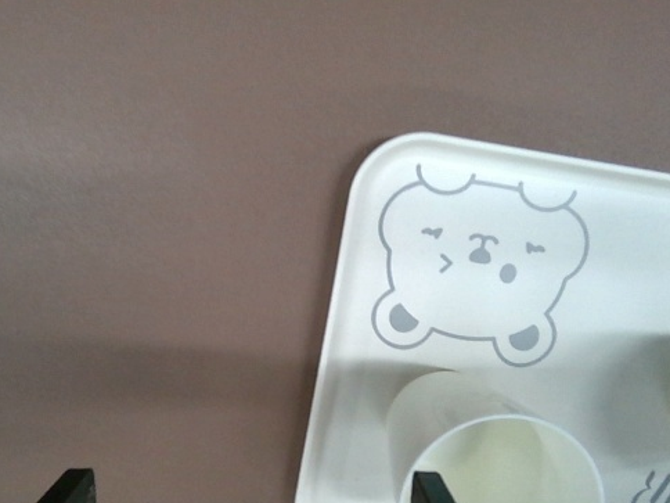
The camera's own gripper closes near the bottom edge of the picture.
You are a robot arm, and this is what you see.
Question: What does the arm have to do, in the gripper's frame, to bring its fingertips to the tray at (569, 273), in millimeters?
Answer: Right 153 millimeters / up 65 millimeters / forward 112 millimeters.

Question: Along the approach direction, how far is the cup at (523, 484) past the fingertips, in millimeters?
Answer: 88 millimeters.

Question: Is the cup at (523, 484) positioned to the left or right of the gripper in this frame?
Answer: Right.

